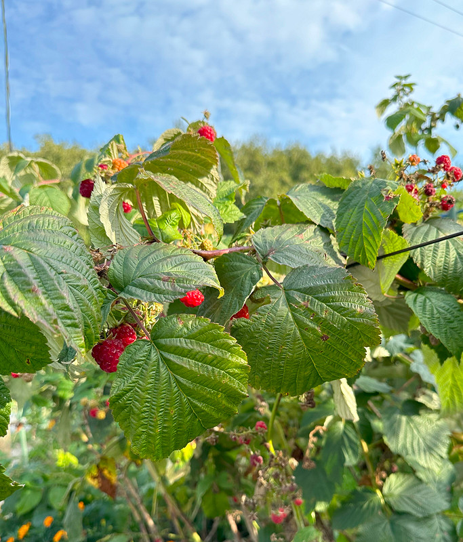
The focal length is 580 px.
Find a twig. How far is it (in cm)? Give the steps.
Pixel: (136, 318)
Edges: (122, 297), (150, 339)
Apparent size = √((150 − 122)² + (339 − 297)²) = 50 px
Actual size ≈ 2.7 cm
Distance from the camera = focal length × actual size ÷ apparent size = 580 × 2.7 ÷ 50 = 31.3 cm
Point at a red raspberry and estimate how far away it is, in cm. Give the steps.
Pixel: (108, 353)
Edges: (102, 370), (114, 339)
Apparent size = √((114 − 102)² + (370 − 339)²) = 33 px
Actual size ≈ 1.9 cm
Distance from the camera = focal length × actual size ÷ apparent size = 580 × 1.9 ÷ 33 = 33.4 cm
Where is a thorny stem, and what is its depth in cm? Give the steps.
Pixel: (145, 217)
Edges: (135, 189), (155, 242)
Apparent size = √((155 − 135)² + (242 − 189)²) = 57 px
Actual size ≈ 3.4 cm
Distance from the camera = focal length × actual size ÷ apparent size = 580 × 3.4 ÷ 57 = 34.6 cm
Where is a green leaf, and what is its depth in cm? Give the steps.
Pixel: (308, 330)
Edges: (250, 374), (364, 293)
Apparent size = √((364 − 250)² + (374 − 293)²) = 140 px
Actual size ≈ 7.9 cm
Distance from the camera = focal length × actual size ÷ apparent size = 580 × 7.9 ÷ 140 = 32.7 cm
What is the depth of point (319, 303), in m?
0.330
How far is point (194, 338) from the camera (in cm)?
30.0
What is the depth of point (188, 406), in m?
0.297
